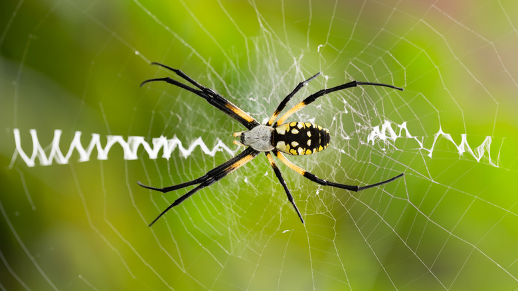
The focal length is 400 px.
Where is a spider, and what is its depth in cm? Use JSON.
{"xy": [265, 138], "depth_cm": 10.6}
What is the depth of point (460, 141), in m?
0.09
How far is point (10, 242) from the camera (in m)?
0.08
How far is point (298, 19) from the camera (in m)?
0.10
